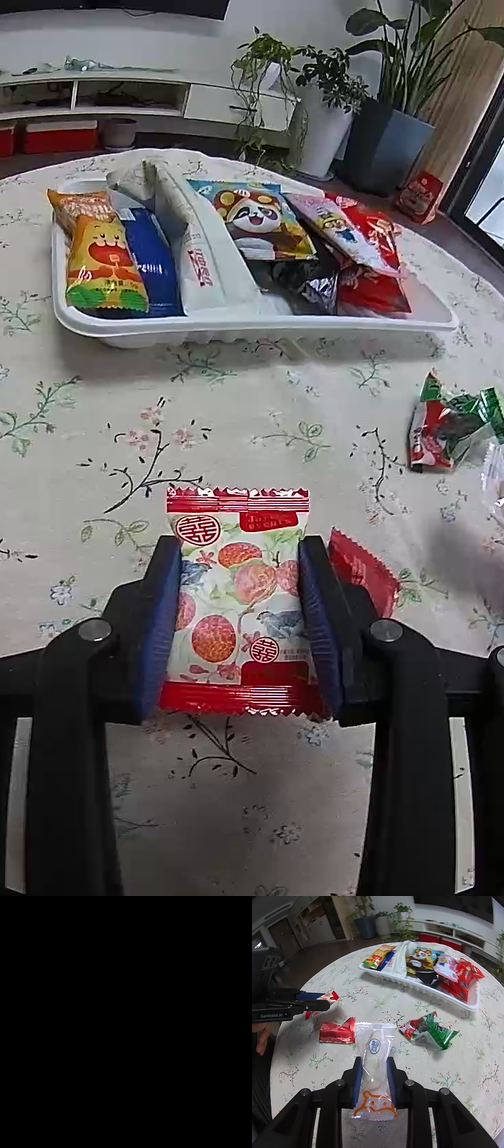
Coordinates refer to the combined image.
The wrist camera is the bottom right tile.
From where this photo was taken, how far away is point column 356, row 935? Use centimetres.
228.4 cm.
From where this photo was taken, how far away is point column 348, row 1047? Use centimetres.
17.3 cm.
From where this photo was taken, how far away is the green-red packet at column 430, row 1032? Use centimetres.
13.9 cm.
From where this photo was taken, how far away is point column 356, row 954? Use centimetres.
39.0 cm.
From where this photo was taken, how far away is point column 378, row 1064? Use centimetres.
11.4 cm.
